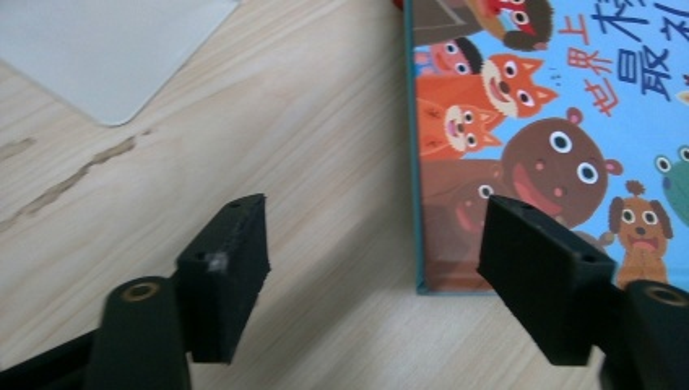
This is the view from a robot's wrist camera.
<question>Seen from the camera, which is farther off, the point at <642, 298> or the point at <31, 304>?</question>
<answer>point at <31, 304></answer>
<question>Seen from the camera, which is farther off, the point at <467, 122> or the point at <270, 67>?</question>
<answer>point at <270, 67></answer>
<question>Between the point at <270, 67> and the point at <210, 116>, what's the distance, in cm? Leave out the unit.</question>
<answer>3.7</answer>
<question>please estimate depth for the point at <346, 132>
(in cm) Leave out the unit.</question>
<answer>16.4</answer>
<question>The point at <346, 132> is how far from the point at <467, 122>, in cm? Leave out the unit.</question>
<answer>5.4</answer>
<question>The point at <410, 335> and the point at <642, 298>: distance, in cm? Leave out the unit.</question>
<answer>9.8</answer>
